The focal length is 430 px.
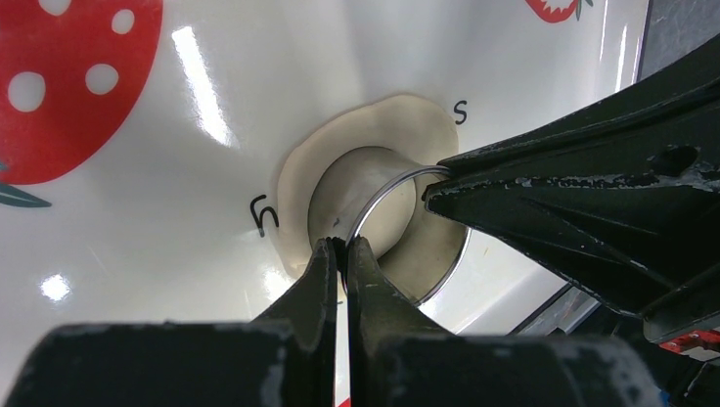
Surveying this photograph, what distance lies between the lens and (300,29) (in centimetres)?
13.1

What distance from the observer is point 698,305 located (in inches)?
4.61

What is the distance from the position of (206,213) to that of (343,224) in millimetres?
46

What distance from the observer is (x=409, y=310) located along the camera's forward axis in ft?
0.293

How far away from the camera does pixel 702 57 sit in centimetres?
10.6

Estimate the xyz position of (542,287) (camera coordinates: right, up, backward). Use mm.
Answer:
(130, -60, -307)

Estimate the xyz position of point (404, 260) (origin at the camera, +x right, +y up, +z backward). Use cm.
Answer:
(1.9, -2.5, -18.5)

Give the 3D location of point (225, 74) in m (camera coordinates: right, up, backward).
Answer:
(-0.040, 0.038, -0.123)

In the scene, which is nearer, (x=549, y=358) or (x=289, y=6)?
(x=549, y=358)

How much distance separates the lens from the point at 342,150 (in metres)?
0.157

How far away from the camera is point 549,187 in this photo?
132mm

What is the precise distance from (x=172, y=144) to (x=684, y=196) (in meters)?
0.144

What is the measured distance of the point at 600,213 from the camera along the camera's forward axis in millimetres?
133

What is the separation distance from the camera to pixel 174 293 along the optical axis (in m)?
0.142

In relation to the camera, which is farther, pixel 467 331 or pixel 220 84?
pixel 467 331

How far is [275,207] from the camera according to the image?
0.152 meters

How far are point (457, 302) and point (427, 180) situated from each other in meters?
0.108

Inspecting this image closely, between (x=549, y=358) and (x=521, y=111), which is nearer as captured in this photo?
(x=549, y=358)

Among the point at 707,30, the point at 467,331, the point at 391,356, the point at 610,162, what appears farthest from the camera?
the point at 707,30

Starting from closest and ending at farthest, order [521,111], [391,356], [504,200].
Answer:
[391,356], [504,200], [521,111]

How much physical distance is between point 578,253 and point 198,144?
0.432 ft

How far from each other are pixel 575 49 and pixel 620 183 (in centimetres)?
13.8

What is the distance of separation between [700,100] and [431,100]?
0.091 metres
